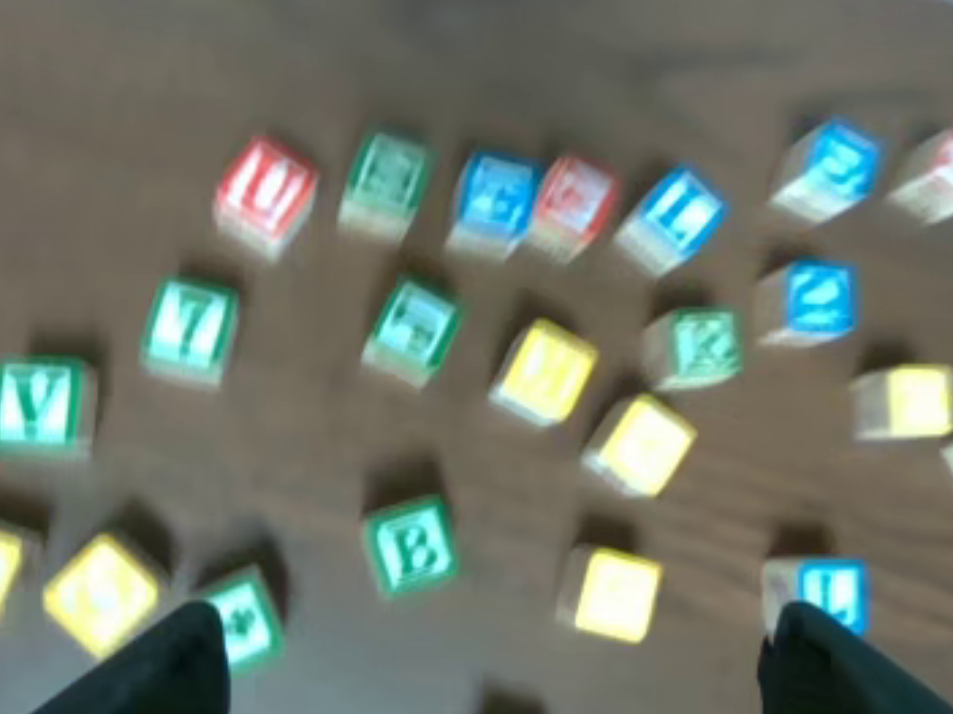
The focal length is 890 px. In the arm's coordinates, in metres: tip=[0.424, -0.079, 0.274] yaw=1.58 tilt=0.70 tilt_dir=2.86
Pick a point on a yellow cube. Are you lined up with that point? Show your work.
Yellow cube: at (99, 595)
Spot straight below the gripper: (322, 559)
Gap right in the image: about -0.079 m
Gap up in the image: about -0.012 m
Image right, in the arm's axes = (cos(yaw), sin(yaw)) = (cos(1.58), sin(1.58)) = (-0.009, 1.000)
Image up, in the arm's axes = (-sin(yaw), cos(yaw)) = (-1.000, -0.009)
Move = gap right * image right + gap up * image up = -0.079 * (-0.009, 1.000) + (-0.012) * (-1.000, -0.009) = (0.013, -0.079) m
New position = tip + move = (0.424, -0.079) + (0.013, -0.079) = (0.437, -0.158) m
Length of the move = sqrt(0.013^2 + (-0.079)^2) = 0.080 m
Lined up (within 0.02 m)? 0.080 >= 0.02, so no
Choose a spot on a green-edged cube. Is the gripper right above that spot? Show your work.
Green-edged cube: at (196, 310)
Spot straight below the gripper: (322, 559)
Gap right in the image: about -0.053 m
Gap up in the image: about 0.093 m
Image right, in the arm's axes = (cos(yaw), sin(yaw)) = (cos(1.58), sin(1.58)) = (-0.009, 1.000)
Image up, in the arm's axes = (-sin(yaw), cos(yaw)) = (-1.000, -0.009)
Move = gap right * image right + gap up * image up = -0.053 * (-0.009, 1.000) + 0.093 * (-1.000, -0.009) = (-0.093, -0.054) m
New position = tip + move = (0.424, -0.079) + (-0.093, -0.054) = (0.331, -0.133) m
Length of the move = sqrt((-0.093)^2 + (-0.054)^2) = 0.108 m
Lined up (within 0.02 m)? 0.108 >= 0.02, so no
